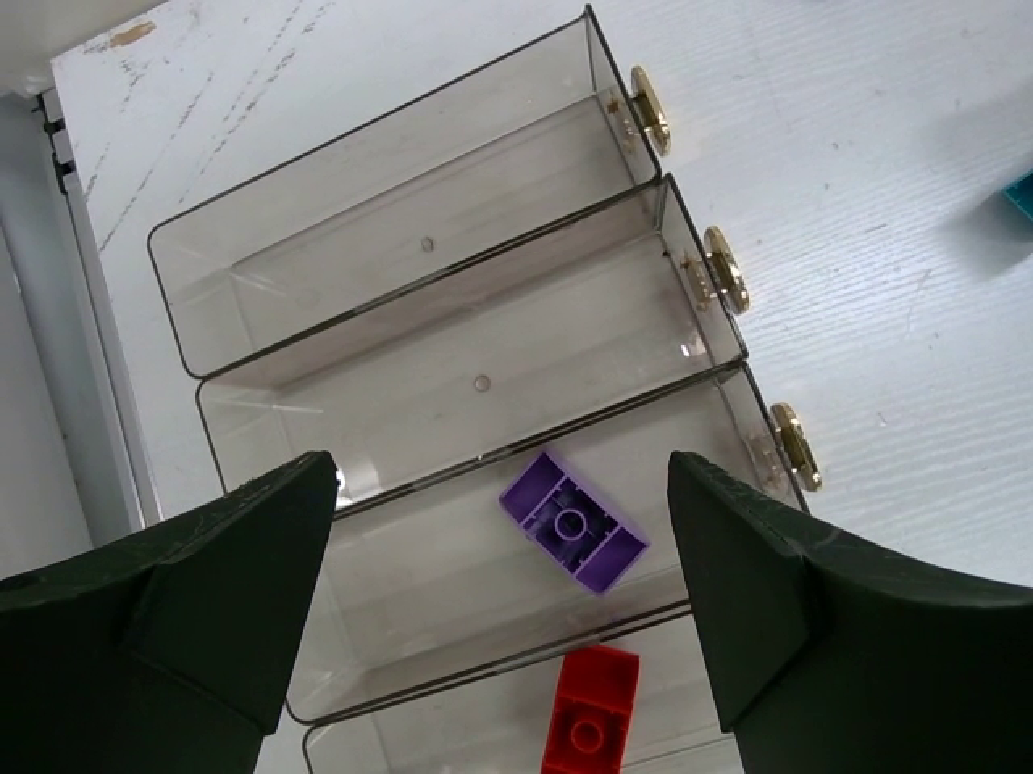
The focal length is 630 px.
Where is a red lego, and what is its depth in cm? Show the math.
Location: (598, 686)
Endpoints: (553, 706), (629, 720)
Apparent size = sqrt((629 - 553)^2 + (720 - 706)^2) = 77 px
Real size: about 3.2 cm
Depth = focal length * real size / apparent size = 630 * 3.2 / 77 = 26.2 cm
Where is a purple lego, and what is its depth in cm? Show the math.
Location: (593, 540)
Endpoints: (518, 477), (626, 570)
Apparent size = sqrt((626 - 518)^2 + (570 - 477)^2) = 143 px
Real size: about 6.2 cm
Depth = focal length * real size / apparent size = 630 * 6.2 / 143 = 27.3 cm
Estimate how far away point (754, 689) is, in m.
0.09
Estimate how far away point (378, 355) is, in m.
0.33
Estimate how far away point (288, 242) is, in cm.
34.2
